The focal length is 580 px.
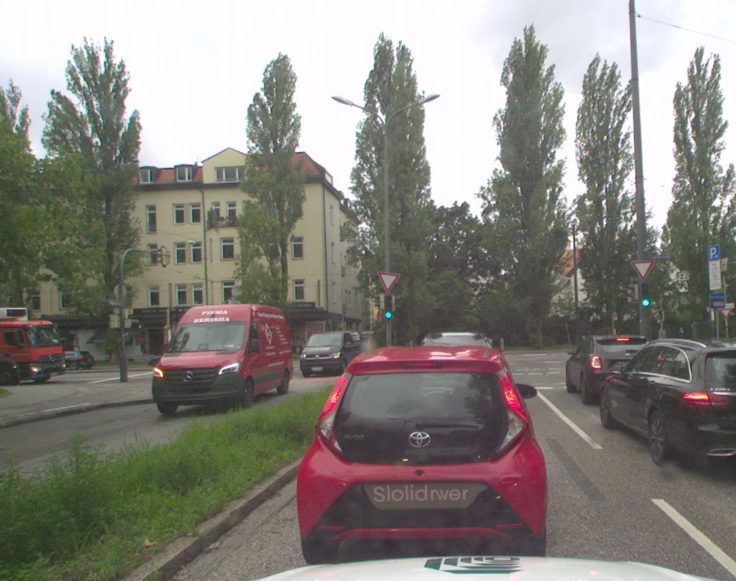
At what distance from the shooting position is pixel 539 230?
46.6 metres

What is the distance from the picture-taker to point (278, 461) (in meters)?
6.47

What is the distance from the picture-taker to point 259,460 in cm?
637

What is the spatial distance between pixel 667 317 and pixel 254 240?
4161 cm

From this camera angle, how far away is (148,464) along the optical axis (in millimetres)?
5464

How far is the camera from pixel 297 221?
62590mm

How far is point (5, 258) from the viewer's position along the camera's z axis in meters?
16.6

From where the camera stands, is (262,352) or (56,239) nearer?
(262,352)

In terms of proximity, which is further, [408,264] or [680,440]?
[408,264]

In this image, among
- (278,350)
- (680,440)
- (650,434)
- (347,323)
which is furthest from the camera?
(347,323)

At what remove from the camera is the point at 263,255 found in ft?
180

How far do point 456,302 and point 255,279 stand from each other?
2045cm

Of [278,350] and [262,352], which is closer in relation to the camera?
[262,352]

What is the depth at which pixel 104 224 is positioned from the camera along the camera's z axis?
196 feet

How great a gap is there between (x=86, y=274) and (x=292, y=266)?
44071mm

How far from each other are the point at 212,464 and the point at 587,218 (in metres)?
47.3

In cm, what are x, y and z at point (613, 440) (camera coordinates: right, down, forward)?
(355, 212, 779)

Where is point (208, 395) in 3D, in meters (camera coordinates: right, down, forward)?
(-3.36, 2.32, 13.45)

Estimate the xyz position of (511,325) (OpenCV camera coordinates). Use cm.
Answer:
(1524, 355, 5901)

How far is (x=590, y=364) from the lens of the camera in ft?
39.2

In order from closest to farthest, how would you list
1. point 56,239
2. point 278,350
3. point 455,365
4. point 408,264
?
1. point 455,365
2. point 278,350
3. point 56,239
4. point 408,264

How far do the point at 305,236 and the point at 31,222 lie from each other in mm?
46904

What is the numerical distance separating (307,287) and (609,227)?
101 ft
